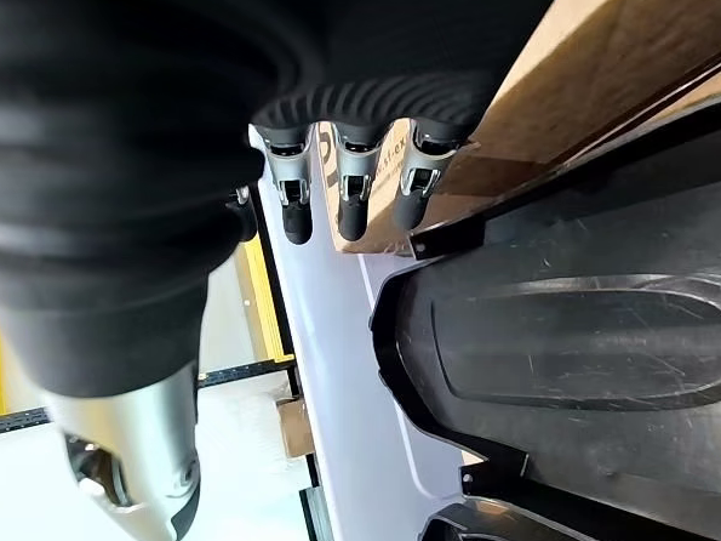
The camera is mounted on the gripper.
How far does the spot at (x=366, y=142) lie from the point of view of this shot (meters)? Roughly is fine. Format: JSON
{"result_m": 0.13}
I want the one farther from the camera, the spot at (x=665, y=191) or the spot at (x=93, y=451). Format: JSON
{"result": "spot at (x=665, y=191)"}
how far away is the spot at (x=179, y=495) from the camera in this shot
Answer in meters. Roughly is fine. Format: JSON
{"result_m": 0.07}
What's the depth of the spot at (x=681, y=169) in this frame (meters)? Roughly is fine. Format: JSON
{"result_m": 0.13}
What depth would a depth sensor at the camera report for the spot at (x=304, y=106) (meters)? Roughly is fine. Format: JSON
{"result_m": 0.08}
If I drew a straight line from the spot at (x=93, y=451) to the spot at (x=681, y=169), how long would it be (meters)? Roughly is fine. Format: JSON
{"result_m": 0.18}
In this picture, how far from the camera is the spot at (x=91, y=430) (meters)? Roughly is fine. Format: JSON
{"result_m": 0.06}
